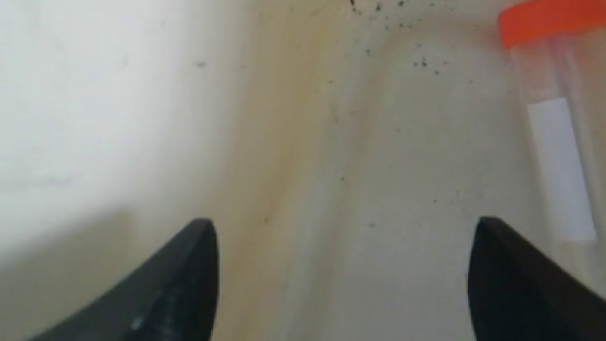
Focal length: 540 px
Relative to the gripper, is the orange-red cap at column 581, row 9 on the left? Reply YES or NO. NO
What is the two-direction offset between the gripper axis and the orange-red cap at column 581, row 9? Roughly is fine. right by 8 centimeters and up by 4 centimeters
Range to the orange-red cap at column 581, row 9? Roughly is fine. 18 centimeters
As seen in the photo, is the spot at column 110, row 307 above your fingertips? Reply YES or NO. NO
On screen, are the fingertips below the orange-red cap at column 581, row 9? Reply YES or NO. YES
